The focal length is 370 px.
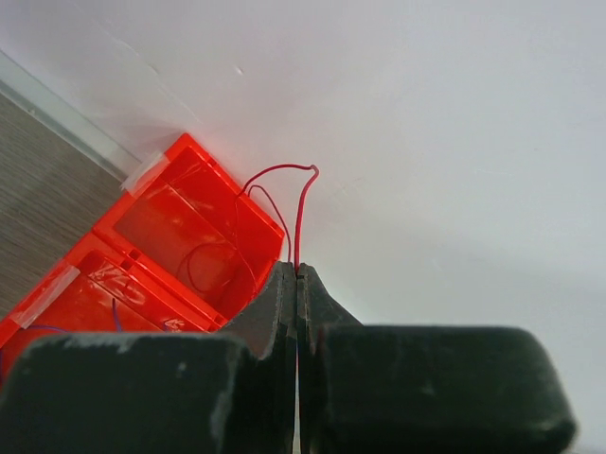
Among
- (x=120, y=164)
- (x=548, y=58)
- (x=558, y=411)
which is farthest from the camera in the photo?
(x=120, y=164)

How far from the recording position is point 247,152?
1.077 ft

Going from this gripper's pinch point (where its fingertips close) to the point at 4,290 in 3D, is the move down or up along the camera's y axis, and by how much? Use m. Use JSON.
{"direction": "down", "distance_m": 0.029}

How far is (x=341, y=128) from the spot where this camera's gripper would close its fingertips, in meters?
0.156

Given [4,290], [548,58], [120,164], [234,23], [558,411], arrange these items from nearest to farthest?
1. [558,411]
2. [548,58]
3. [234,23]
4. [4,290]
5. [120,164]

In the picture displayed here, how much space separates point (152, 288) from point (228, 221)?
0.426ft

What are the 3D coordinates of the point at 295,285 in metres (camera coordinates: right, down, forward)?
(-0.003, 0.018, 0.118)

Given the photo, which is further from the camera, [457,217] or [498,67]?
[457,217]

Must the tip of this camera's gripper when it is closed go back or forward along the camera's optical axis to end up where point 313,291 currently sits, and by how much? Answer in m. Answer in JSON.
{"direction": "back", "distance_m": 0.039}

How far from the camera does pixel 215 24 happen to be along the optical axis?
0.238 m

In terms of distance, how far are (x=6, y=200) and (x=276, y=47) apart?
0.809 feet

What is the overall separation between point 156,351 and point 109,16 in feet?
0.998

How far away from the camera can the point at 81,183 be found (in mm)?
334

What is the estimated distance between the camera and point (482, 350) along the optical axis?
0.110 ft

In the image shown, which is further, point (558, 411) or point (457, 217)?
point (457, 217)

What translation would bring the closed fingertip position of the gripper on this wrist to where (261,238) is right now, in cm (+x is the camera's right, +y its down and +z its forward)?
(-4.2, -0.8, 24.7)

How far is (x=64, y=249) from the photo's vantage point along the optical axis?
31.5 centimetres

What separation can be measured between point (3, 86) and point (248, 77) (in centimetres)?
22.5

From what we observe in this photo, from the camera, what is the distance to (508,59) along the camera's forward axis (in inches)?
7.79

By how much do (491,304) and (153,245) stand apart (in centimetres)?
35.6

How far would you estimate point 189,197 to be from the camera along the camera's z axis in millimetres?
387

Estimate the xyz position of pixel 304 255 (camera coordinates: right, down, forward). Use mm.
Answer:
(1, 32, 443)

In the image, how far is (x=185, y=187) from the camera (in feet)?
1.237

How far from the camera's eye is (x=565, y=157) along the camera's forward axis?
0.231m

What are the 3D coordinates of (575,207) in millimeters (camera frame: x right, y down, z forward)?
(191, -15, 259)

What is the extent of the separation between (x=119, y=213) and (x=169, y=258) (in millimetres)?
109
